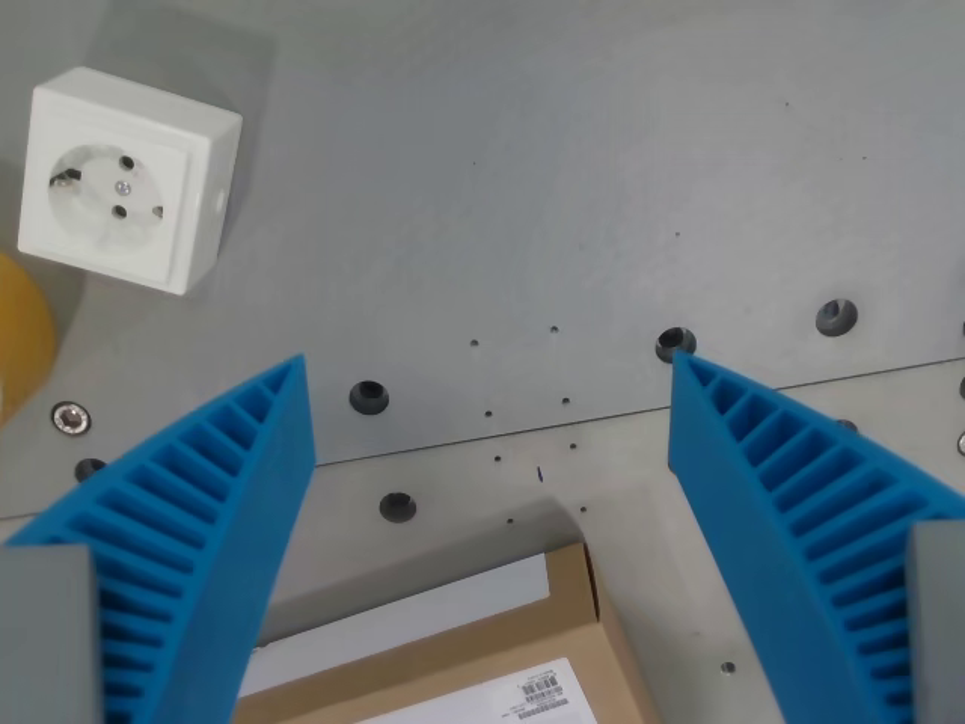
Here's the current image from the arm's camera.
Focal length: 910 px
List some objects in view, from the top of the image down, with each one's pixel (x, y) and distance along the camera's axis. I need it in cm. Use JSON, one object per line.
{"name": "white power socket", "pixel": [125, 180], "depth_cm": 33.9}
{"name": "yellow round object", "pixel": [27, 329], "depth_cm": 37.4}
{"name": "brown cardboard box", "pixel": [576, 622], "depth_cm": 39.8}

